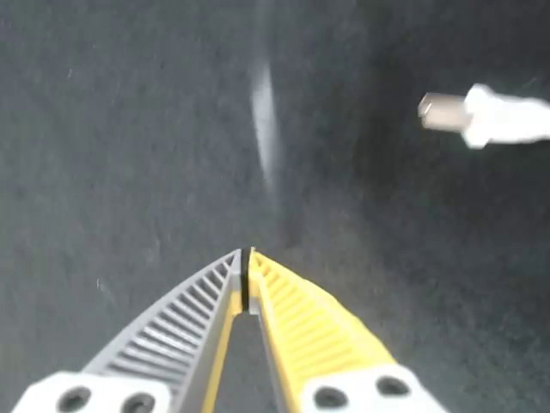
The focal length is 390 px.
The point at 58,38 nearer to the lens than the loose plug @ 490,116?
no

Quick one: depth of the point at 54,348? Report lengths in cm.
23.0 cm

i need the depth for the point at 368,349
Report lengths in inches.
3.2 in

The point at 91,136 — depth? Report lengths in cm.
20.7 cm

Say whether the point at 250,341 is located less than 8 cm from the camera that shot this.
no

